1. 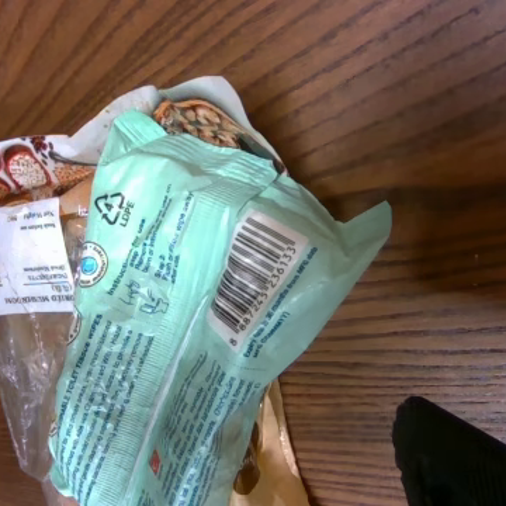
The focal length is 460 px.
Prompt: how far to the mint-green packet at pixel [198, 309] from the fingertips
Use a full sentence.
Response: The mint-green packet at pixel [198, 309] is located 2.9 cm from the end effector's fingertips.

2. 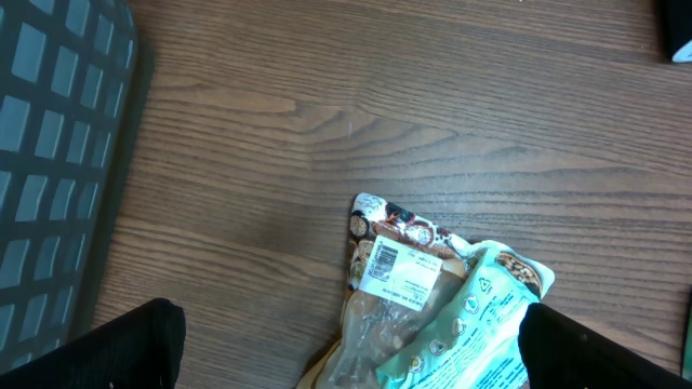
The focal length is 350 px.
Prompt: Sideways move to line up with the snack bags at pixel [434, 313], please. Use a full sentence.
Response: Compared with the fingertips, the snack bags at pixel [434, 313] sit off to the side by 6.0 cm to the right.

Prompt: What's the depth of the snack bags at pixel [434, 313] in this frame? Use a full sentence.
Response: As far as I can tell, the snack bags at pixel [434, 313] are 24.1 cm from the camera.

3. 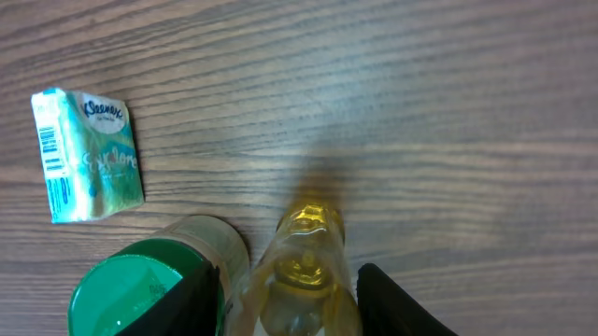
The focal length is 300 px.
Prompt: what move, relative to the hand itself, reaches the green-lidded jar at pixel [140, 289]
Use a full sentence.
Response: The displacement from the fingertips to the green-lidded jar at pixel [140, 289] in the end-effector frame is 6.8 cm to the left, 3.3 cm down and 2.5 cm forward.

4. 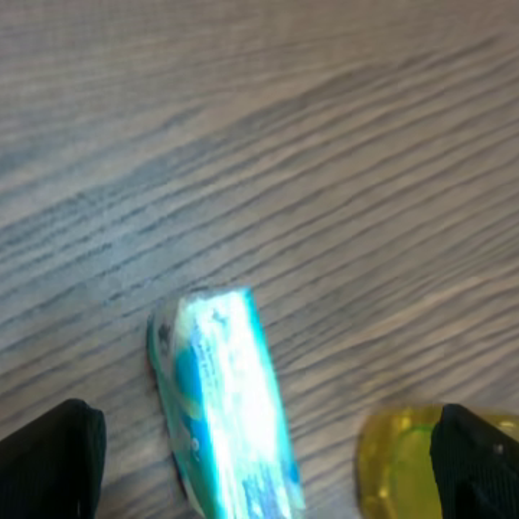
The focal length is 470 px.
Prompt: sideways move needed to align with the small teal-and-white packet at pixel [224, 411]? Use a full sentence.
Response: The lateral move that lines the hand up with the small teal-and-white packet at pixel [224, 411] is 1.0 cm to the left.

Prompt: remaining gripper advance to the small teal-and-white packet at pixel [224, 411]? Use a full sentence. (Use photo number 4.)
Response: Along where the gripper points, the separation between its tips and the small teal-and-white packet at pixel [224, 411] is 3.1 cm.

